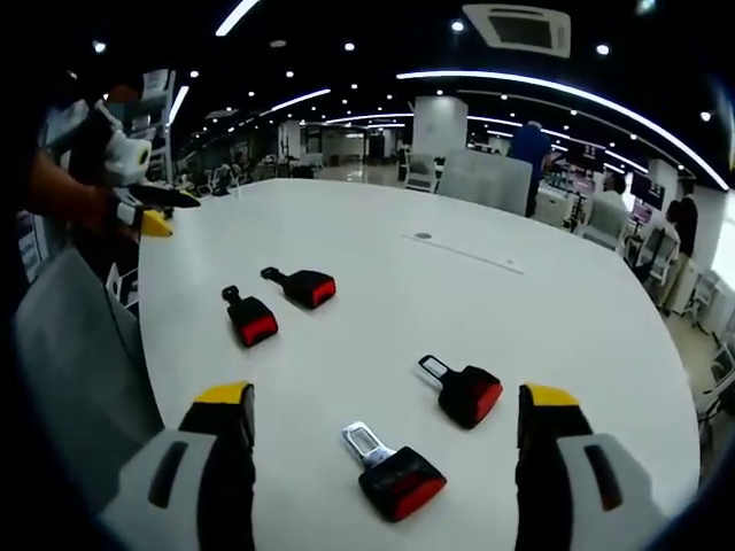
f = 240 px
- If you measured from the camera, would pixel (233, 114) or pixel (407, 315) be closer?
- Pixel (407, 315)
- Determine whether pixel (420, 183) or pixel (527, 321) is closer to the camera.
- Pixel (527, 321)
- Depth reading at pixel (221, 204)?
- 97 cm
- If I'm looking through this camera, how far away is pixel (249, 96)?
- 398 cm
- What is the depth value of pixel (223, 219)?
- 73 cm
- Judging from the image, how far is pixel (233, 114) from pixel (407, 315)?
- 720 cm
